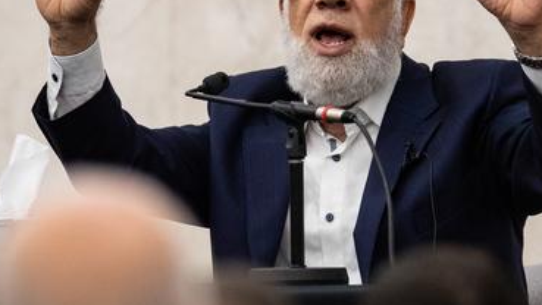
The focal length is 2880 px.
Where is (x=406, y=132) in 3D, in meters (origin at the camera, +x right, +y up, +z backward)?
(0.32, 0.05, -6.72)

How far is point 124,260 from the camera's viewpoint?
1.58m

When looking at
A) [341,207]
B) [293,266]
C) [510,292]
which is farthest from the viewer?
[341,207]

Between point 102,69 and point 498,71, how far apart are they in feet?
3.46

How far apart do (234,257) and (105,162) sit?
370mm

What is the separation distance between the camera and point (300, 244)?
5824 millimetres

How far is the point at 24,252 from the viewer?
1617mm

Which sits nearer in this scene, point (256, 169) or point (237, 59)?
point (256, 169)

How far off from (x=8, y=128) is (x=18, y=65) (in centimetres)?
27

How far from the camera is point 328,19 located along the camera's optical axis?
284 inches

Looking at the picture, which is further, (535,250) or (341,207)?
(535,250)

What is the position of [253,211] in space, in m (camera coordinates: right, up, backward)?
(-0.04, -0.14, -6.67)

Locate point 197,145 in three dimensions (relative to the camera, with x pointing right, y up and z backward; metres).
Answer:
(-0.19, 0.02, -7.28)

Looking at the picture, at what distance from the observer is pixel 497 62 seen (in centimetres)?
696

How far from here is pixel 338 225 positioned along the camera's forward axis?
6712 mm

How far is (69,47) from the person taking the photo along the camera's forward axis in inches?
243

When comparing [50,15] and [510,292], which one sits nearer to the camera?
[510,292]

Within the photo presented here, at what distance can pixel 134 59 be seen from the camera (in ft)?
38.3

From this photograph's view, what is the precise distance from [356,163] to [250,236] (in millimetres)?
448

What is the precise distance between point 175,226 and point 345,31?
541cm

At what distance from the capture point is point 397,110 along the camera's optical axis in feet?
22.4

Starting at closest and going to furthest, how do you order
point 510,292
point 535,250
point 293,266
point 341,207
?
1. point 510,292
2. point 293,266
3. point 341,207
4. point 535,250

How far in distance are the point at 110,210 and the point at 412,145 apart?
16.4 ft
